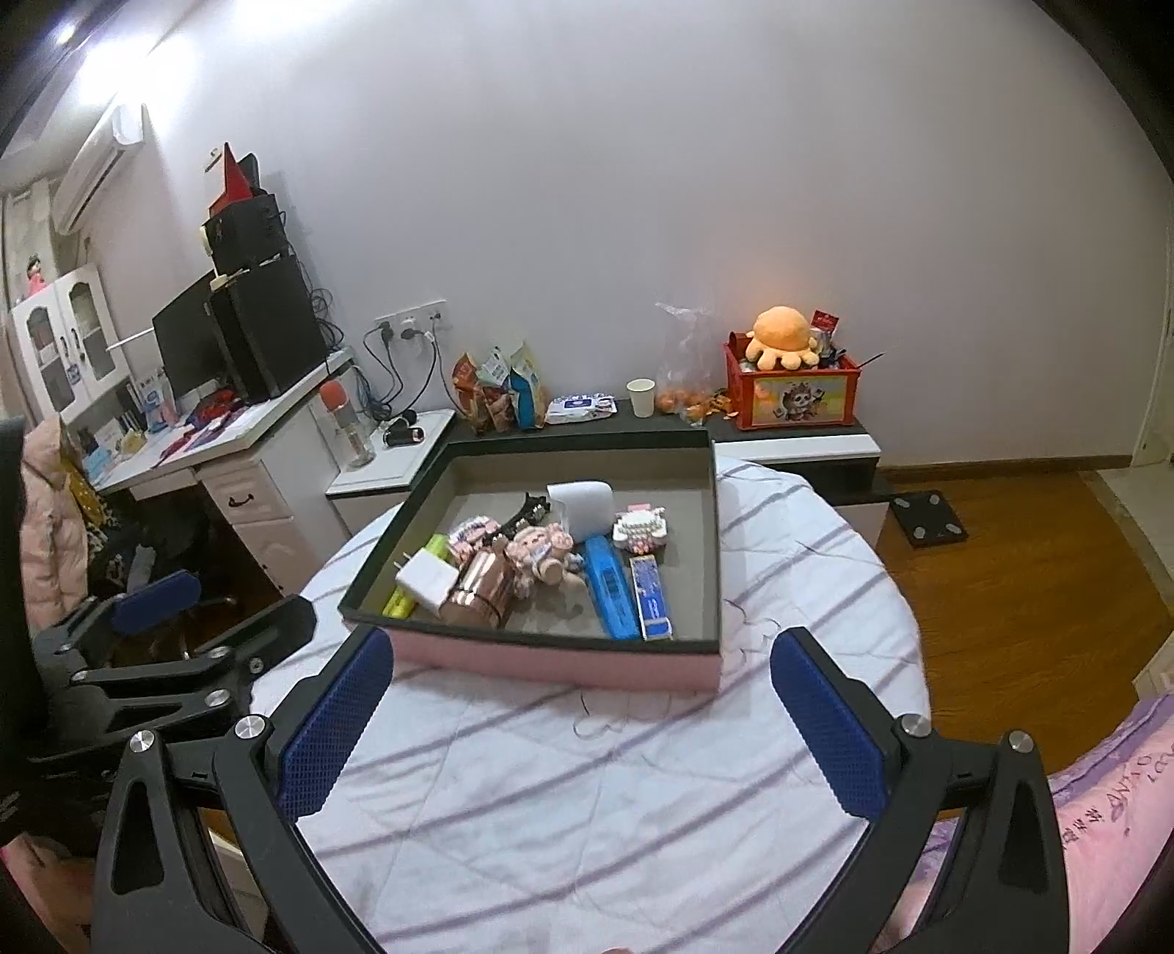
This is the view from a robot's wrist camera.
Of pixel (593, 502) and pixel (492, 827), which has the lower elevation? pixel (492, 827)
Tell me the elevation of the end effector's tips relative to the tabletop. 16.9 centimetres
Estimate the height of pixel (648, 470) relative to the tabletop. 1.8 centimetres
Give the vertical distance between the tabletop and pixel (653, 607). 1.7 centimetres
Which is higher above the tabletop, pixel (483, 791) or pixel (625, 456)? pixel (625, 456)
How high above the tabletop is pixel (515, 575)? 2.5 centimetres
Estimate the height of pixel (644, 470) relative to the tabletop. 1.8 centimetres
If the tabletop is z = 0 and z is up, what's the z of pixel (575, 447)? 4.5 centimetres
